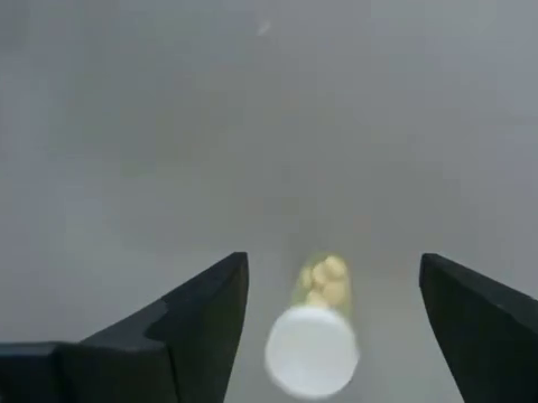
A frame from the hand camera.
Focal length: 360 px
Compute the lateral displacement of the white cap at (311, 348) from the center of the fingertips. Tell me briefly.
About 0.008 m to the left.
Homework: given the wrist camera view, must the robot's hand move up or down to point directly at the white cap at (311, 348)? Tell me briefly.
Down, in the camera frame.
